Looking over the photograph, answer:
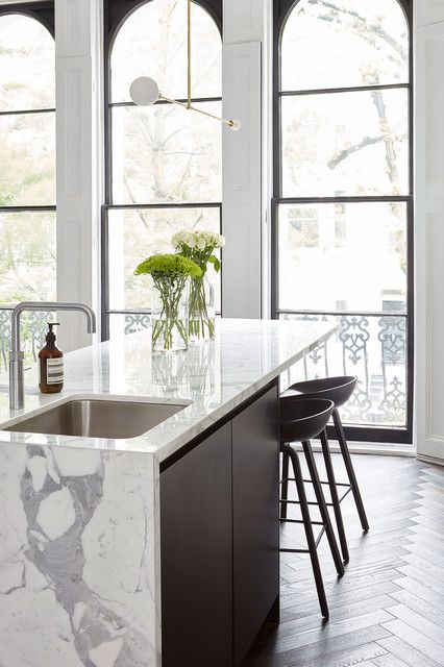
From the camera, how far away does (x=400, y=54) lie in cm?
551

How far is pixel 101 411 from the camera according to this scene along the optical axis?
2.42 meters

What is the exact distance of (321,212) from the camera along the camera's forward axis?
5.73 m

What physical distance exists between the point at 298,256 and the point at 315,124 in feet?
3.05

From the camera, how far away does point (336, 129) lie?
5.66m

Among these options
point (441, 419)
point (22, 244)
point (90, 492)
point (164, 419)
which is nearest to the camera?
point (90, 492)

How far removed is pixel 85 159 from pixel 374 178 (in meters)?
2.09

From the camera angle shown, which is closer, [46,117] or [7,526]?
[7,526]

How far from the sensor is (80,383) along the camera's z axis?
2.61m

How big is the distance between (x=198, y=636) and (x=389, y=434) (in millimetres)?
3681

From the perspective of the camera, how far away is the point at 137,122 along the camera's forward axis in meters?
6.04

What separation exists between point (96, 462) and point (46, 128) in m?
4.92

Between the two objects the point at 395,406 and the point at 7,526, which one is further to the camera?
the point at 395,406

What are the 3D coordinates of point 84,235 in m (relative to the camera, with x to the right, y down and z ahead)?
(-1.01, -0.73, 6.04)

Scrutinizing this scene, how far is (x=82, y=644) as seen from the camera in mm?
1842

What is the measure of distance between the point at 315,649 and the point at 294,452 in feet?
2.32

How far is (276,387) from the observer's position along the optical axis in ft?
10.0

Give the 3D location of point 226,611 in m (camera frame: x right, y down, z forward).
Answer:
(0.01, 0.82, 2.42)

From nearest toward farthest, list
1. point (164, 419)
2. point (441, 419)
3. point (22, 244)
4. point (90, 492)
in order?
1. point (90, 492)
2. point (164, 419)
3. point (441, 419)
4. point (22, 244)

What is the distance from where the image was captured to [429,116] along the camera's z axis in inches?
205

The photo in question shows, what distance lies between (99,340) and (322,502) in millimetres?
2785

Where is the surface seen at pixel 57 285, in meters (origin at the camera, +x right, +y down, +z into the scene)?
(-1.24, -0.36, 6.14)

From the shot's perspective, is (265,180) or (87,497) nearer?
(87,497)
